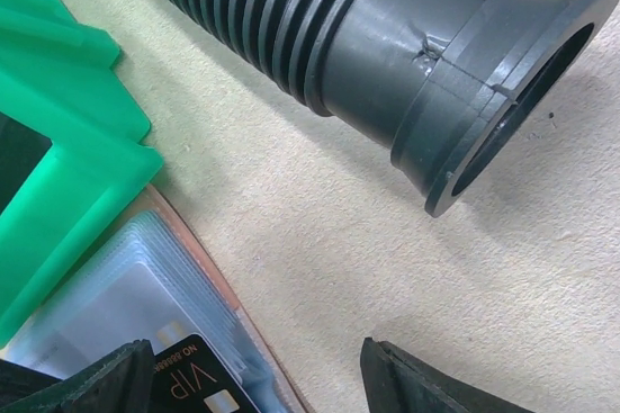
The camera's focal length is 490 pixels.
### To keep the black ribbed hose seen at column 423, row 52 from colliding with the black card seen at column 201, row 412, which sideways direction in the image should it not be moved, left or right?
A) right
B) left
B)

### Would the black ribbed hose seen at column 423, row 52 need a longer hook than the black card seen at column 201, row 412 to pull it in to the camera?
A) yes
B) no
B)

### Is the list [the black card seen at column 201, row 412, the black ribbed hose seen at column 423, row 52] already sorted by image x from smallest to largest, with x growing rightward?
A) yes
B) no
A)

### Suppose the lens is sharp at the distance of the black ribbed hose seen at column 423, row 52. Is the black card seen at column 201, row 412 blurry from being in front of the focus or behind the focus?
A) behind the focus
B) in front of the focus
A)

